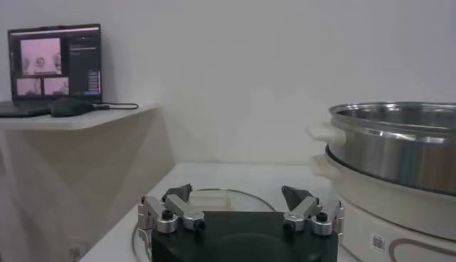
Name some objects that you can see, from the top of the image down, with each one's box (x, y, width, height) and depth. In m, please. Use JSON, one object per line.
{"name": "black laptop", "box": [0, 24, 102, 93], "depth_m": 0.795}
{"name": "black computer mouse", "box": [49, 98, 46, 19], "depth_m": 0.534}
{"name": "stainless steel steamer", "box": [327, 102, 129, 93], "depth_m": 0.273}

